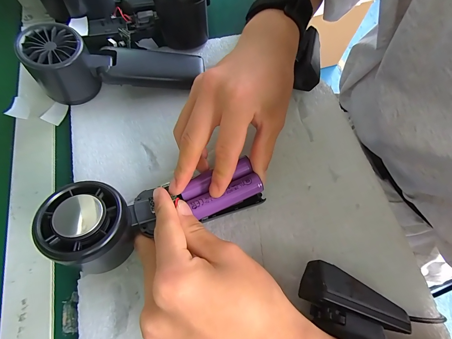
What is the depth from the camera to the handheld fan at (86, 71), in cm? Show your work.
Opposite edges: (15, 45), (191, 86)
Physical size across the view ≈ 18.7 cm
Size in the image = √((191 − 15)² + (86 − 45)²) = 181 px
Focal length ≈ 240 px
Depth = focal length × physical size / size in the image = 240 × 18.7 / 181 = 24.8 cm
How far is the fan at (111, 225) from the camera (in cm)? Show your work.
Opposite edges: (50, 258), (248, 156)
Physical size across the view ≈ 17.0 cm
Size in the image = √((248 − 50)² + (258 − 156)²) = 223 px
Depth = focal length × physical size / size in the image = 240 × 17.0 / 223 = 18.3 cm
